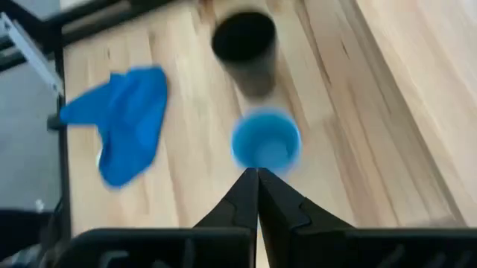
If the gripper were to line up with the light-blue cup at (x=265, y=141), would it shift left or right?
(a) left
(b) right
b

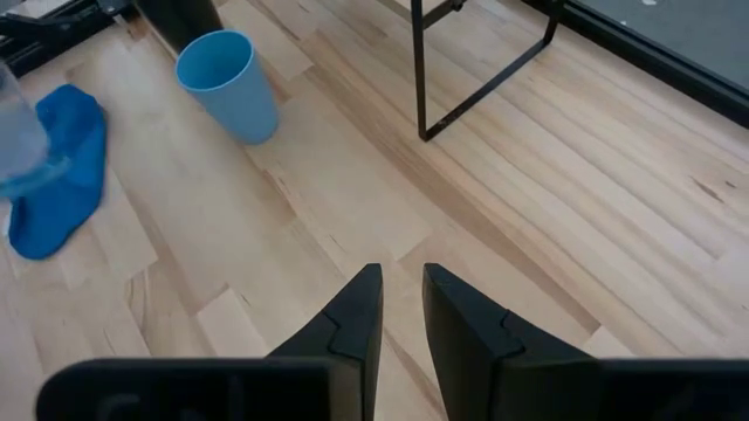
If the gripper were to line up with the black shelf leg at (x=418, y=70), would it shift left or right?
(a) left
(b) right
b

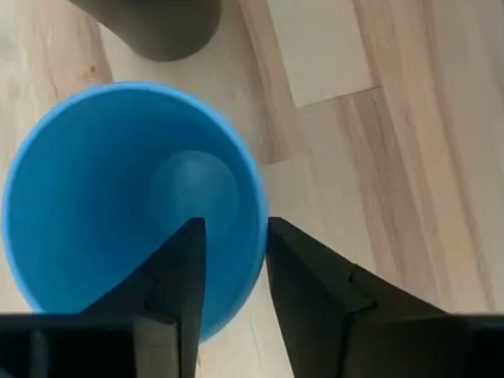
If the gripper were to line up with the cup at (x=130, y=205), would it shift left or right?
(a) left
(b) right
a

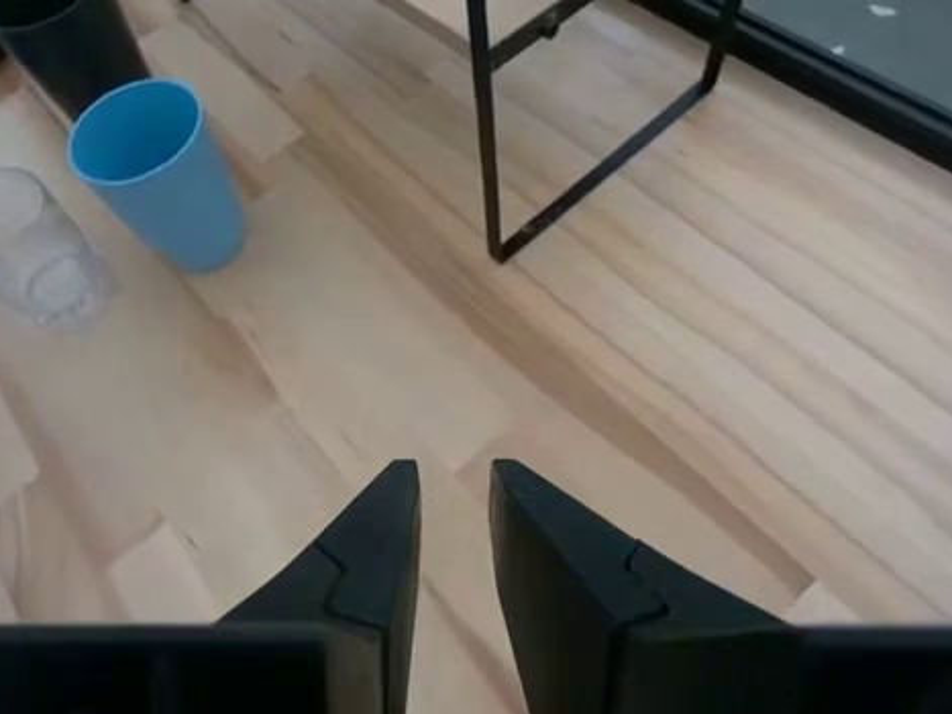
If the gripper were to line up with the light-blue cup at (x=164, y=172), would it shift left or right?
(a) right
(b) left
b

